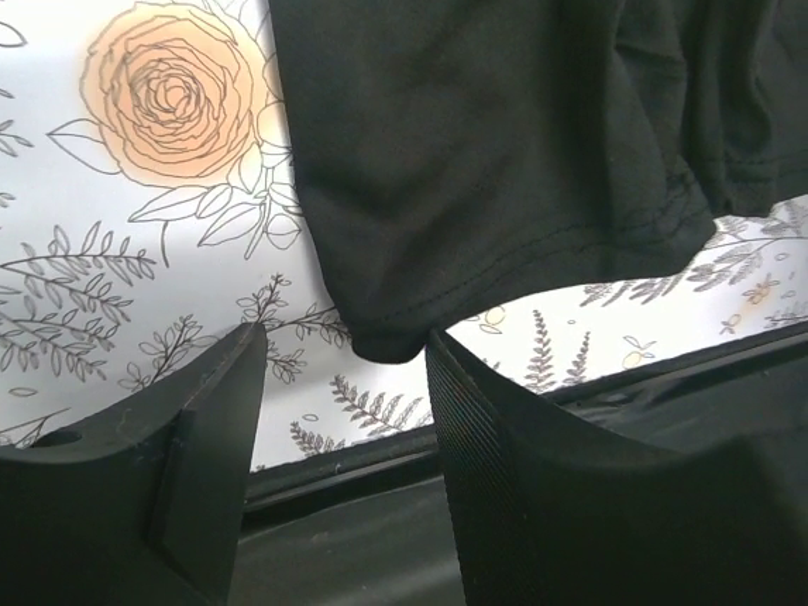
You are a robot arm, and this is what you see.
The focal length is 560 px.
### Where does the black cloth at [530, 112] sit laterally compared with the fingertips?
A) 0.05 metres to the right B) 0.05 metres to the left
A)

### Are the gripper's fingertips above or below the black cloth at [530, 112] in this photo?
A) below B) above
A)

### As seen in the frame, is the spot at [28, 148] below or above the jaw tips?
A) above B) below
A)

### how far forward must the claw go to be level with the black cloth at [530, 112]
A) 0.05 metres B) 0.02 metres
A)

